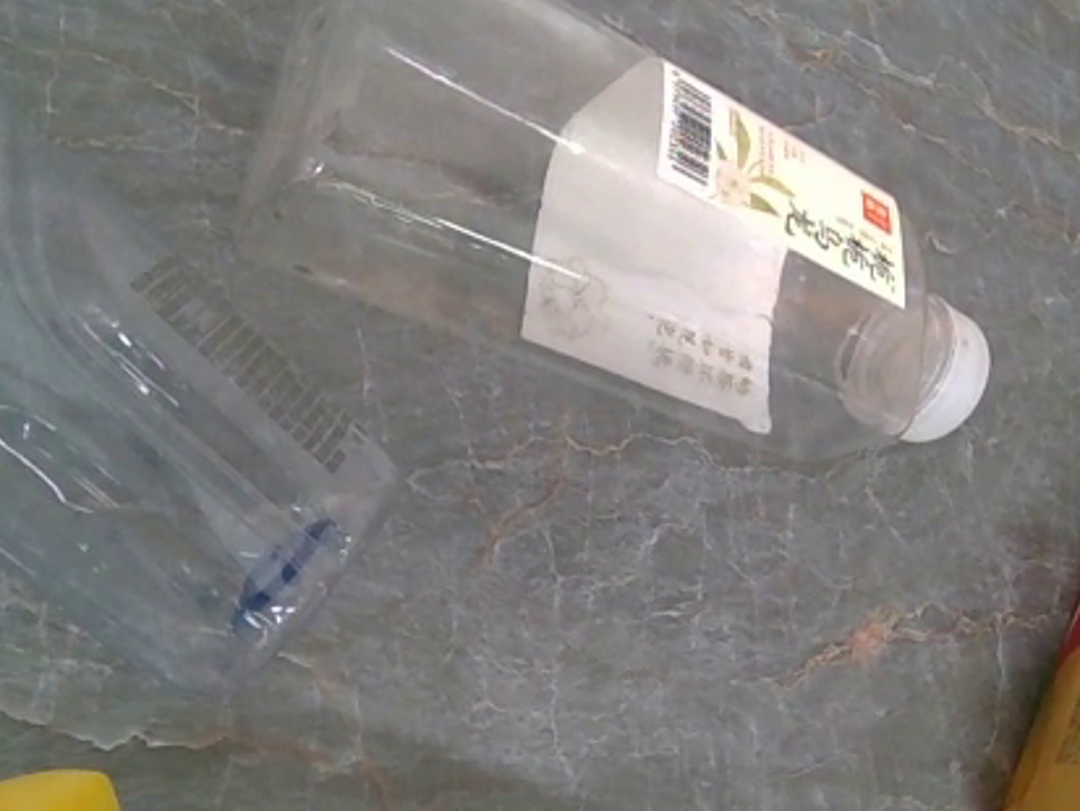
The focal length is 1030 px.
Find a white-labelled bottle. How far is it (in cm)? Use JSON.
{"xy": [485, 166], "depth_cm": 19.7}
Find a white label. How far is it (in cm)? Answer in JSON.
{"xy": [723, 153], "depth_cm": 22.9}
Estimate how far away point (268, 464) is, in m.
0.16
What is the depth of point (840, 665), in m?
0.29
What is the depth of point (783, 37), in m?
0.33
